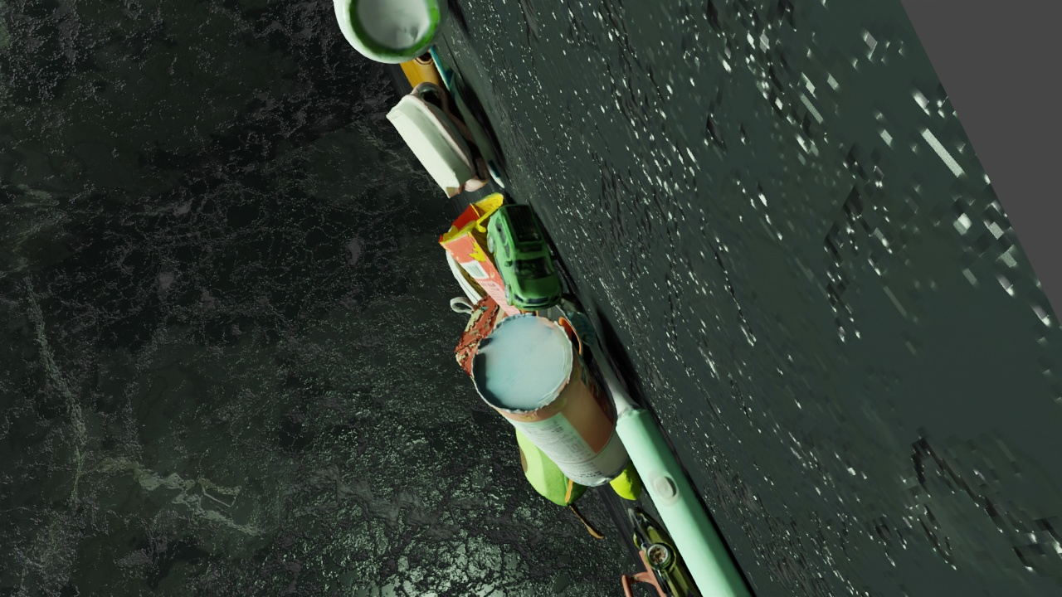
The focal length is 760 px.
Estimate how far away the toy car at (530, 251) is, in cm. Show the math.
Opposite edges: (505, 205), (541, 310)
Real size across the line of sight ≈ 8.4 cm
Size in pixels = √((541 − 505)² + (310 − 205)²) = 111 px
Distance = focal length × real size / size in pixels = 760 × 8.4 / 111 = 57.5 cm
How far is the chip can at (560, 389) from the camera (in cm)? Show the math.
Opposite edges: (502, 320), (598, 486)
Real size across the line of sight ≈ 14.4 cm
Size in pixels = √((598 − 502)² + (486 − 320)²) = 192 px
Distance = focal length × real size / size in pixels = 760 × 14.4 / 192 = 57.0 cm
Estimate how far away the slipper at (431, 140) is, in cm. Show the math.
Opposite edges: (407, 94), (478, 189)
Real size across the line of sight ≈ 11.0 cm
Size in pixels = √((478 − 407)² + (189 − 94)²) = 119 px
Distance = focal length × real size / size in pixels = 760 × 11.0 / 119 = 70.3 cm
